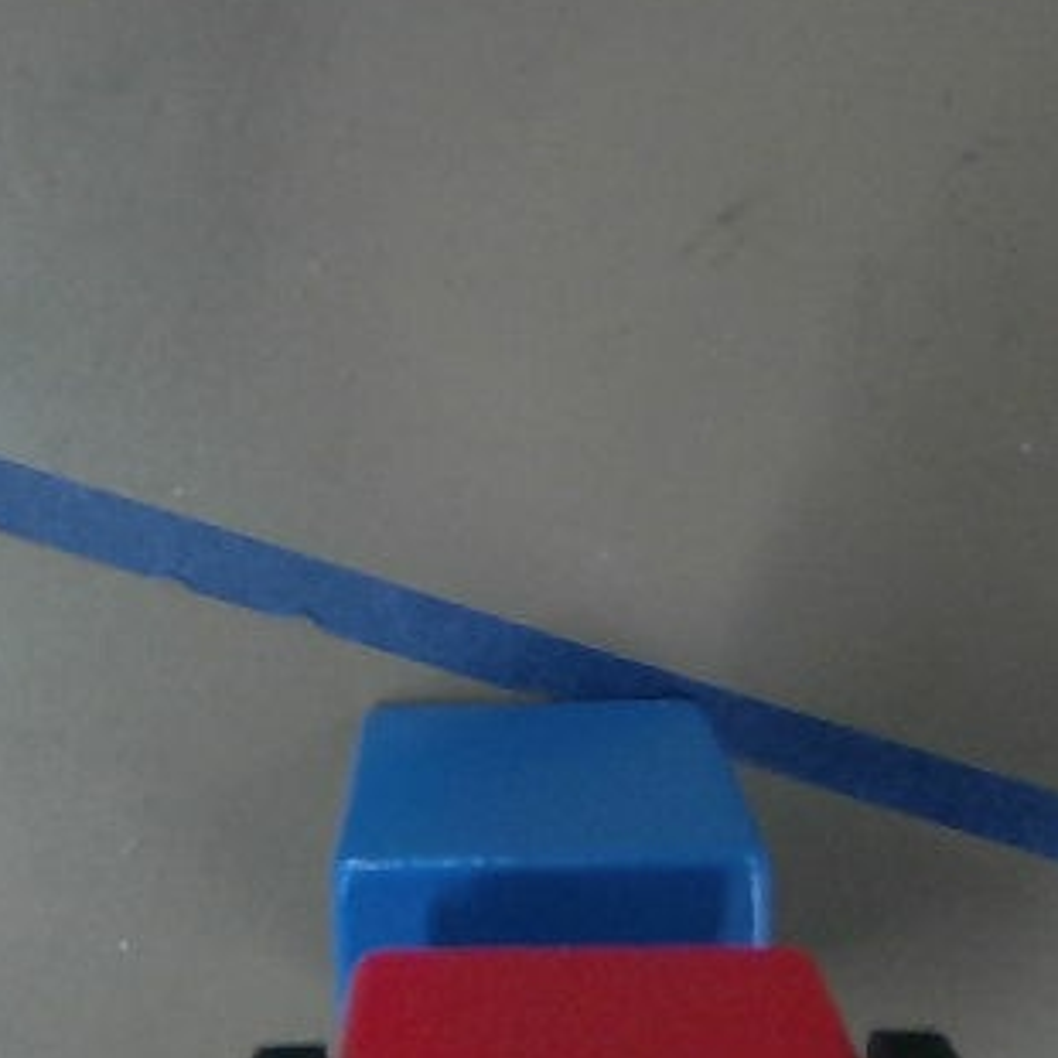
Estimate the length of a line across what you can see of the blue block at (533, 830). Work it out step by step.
Real span ≈ 5.1 cm
Edge pixels: (328, 871), (743, 790)
Span in pixels = √((743 − 328)² + (871 − 790)²) = 423 px
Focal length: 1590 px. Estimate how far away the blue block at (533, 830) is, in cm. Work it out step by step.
Distance = focal length × real span / span in pixels = 1590 × 5.1 / 423 = 19.2 cm
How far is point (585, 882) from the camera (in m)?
0.18
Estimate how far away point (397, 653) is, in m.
0.22
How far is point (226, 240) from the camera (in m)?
0.21
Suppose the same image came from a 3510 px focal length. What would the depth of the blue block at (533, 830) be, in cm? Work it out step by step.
Distance = focal length × real span / span in pixels = 3510 × 5.1 / 423 = 42.3 cm
